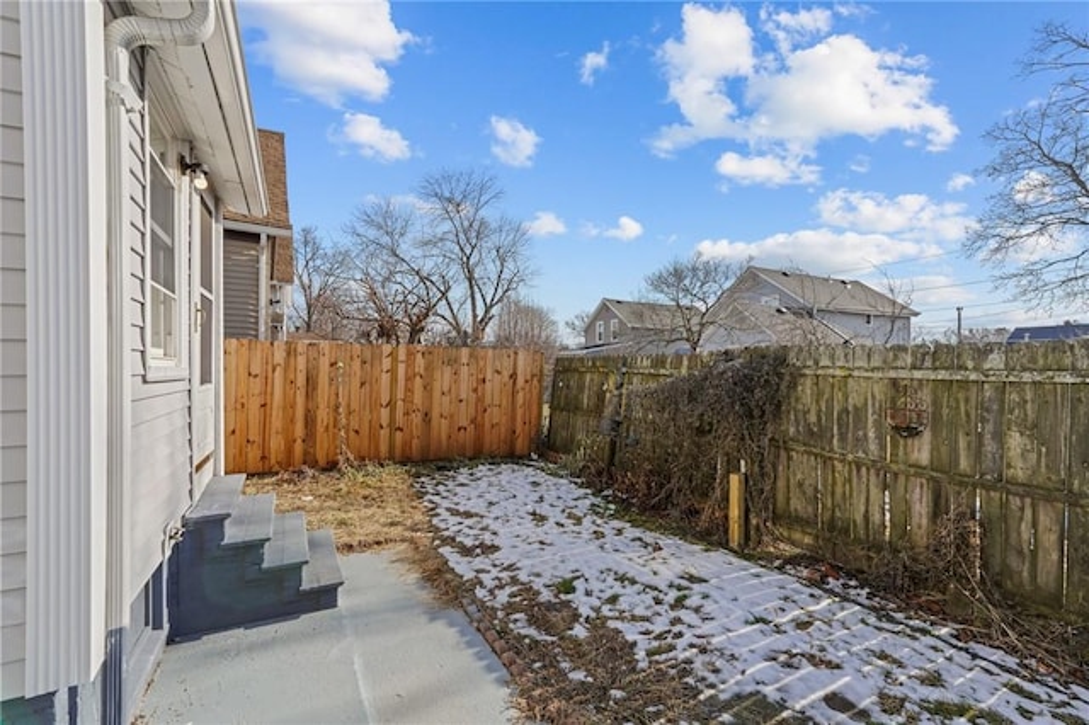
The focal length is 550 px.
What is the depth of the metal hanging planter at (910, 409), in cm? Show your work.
Opposite edges: (907, 384), (907, 438)
Actual span ≈ 35.0 cm
Apparent span = 438 - 384 = 54 px
Depth = focal length · actual span / apparent span = 550 · 35.0 / 54 = 356.5 cm
